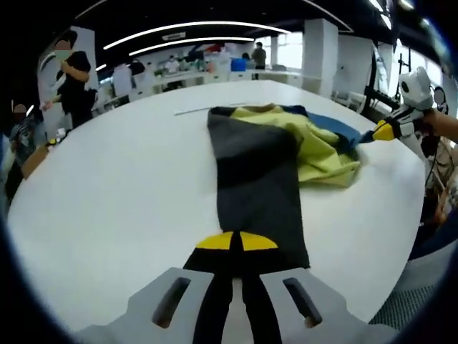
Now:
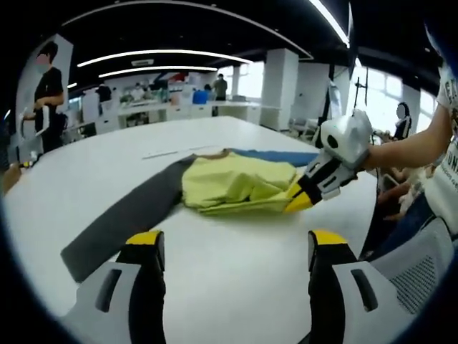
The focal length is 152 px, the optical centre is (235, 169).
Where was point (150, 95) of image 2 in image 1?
[186, 66]
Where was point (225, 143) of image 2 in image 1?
[268, 101]
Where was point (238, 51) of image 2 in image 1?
[274, 21]
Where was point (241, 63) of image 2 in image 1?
[279, 33]
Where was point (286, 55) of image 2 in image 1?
[325, 25]
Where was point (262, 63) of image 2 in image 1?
[300, 33]
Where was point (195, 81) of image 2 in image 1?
[232, 51]
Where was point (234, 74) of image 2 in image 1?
[272, 44]
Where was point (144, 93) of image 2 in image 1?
[179, 65]
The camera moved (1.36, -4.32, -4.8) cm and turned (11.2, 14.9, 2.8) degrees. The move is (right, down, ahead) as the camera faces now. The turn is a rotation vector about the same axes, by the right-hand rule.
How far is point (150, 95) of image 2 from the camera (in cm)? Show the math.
Match in image 1: (186, 66)
Lens distortion: too large to triangulate
Estimated depth ≈ 428.6 cm
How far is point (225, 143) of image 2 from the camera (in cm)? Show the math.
Match in image 1: (268, 101)
Lens distortion: too large to triangulate
Estimated depth ≈ 61.4 cm
